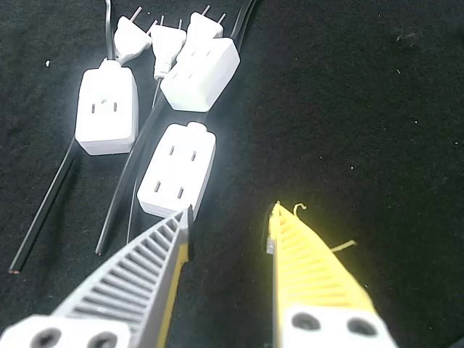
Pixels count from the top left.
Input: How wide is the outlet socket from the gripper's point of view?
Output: ~3.0 centimeters.
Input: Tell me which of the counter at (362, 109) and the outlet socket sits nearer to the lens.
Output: The outlet socket.
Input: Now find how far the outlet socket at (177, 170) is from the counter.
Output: ~13.2 centimeters.
